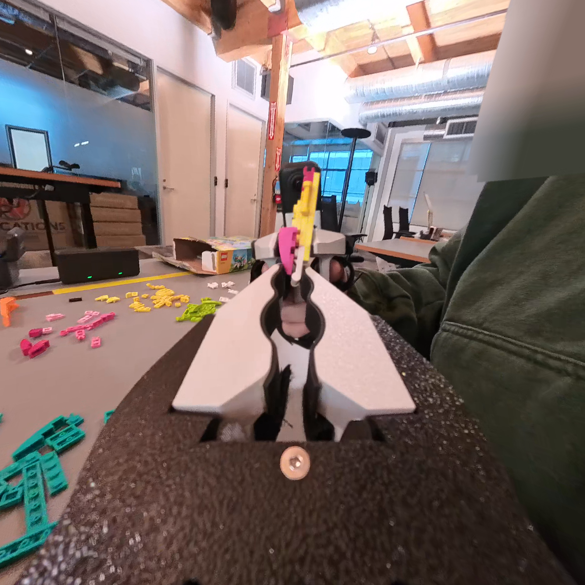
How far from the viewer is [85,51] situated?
2748mm

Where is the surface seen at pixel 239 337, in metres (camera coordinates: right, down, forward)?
(-0.018, 0.015, 0.085)

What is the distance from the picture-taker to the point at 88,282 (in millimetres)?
464

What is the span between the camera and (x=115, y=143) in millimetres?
3193

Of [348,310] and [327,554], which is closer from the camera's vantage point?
[327,554]

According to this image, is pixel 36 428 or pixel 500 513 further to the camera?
pixel 36 428

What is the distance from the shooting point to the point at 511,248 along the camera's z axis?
0.176 meters

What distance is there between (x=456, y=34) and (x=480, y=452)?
5646 millimetres

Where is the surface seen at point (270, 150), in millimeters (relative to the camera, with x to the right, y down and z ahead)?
(-315, -2053, 3552)

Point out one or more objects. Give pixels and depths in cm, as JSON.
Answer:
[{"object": "bench", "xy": [126, 364], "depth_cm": 26.4}, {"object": "yellow-pink lego assembly", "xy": [302, 218], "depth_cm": 13.9}]

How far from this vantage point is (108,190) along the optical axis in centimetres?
332.2

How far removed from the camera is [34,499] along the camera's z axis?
143 millimetres

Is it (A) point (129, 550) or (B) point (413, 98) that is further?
(B) point (413, 98)

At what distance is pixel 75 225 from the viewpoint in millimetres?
3219

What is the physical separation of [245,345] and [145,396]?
0.100 feet

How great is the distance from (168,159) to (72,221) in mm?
1567

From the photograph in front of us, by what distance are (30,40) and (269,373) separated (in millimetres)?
4338

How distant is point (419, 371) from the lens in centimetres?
7.3
